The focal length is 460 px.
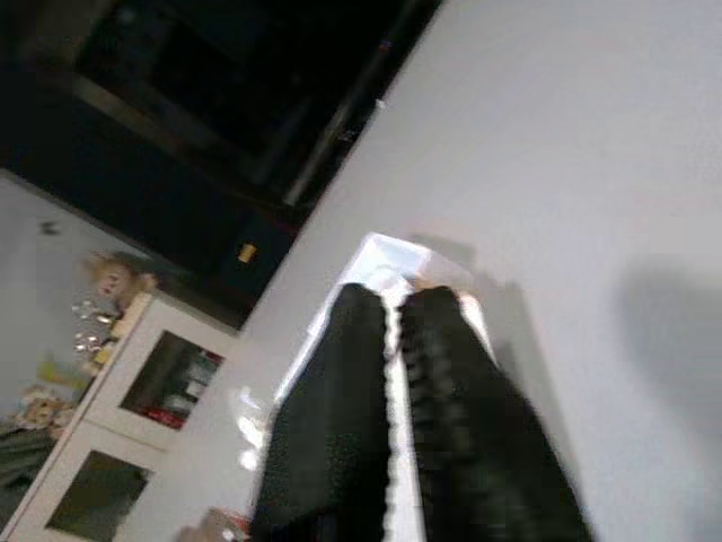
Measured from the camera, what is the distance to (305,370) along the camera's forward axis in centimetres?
7.4

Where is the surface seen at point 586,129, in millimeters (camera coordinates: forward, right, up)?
(235, 116, 70)

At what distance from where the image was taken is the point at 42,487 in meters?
1.144

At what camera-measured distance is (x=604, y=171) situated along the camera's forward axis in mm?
206

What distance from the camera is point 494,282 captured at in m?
0.230

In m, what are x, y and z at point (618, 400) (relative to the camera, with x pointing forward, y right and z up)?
(0.143, 0.081, -0.042)

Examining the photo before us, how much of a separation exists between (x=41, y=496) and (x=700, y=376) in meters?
1.461

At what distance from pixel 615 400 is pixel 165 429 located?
126.0cm

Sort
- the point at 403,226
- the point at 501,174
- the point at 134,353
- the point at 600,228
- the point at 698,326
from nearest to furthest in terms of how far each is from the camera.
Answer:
1. the point at 698,326
2. the point at 600,228
3. the point at 501,174
4. the point at 403,226
5. the point at 134,353

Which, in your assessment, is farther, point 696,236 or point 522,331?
point 522,331

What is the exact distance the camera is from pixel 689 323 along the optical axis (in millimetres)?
136

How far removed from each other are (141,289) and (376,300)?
55.66 inches

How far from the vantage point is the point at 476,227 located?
0.904 feet

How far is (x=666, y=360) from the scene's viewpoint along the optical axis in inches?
5.40

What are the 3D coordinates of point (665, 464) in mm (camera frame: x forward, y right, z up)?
(123, 81, -53)

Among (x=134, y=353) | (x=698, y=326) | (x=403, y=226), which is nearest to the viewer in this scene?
(x=698, y=326)

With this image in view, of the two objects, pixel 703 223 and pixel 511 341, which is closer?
pixel 703 223

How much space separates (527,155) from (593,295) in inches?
4.89

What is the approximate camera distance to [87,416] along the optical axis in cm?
113.7

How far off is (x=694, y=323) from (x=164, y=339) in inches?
47.21

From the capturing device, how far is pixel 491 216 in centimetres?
26.8

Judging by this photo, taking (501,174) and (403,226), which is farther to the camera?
(403,226)

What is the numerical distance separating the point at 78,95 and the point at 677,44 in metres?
1.192
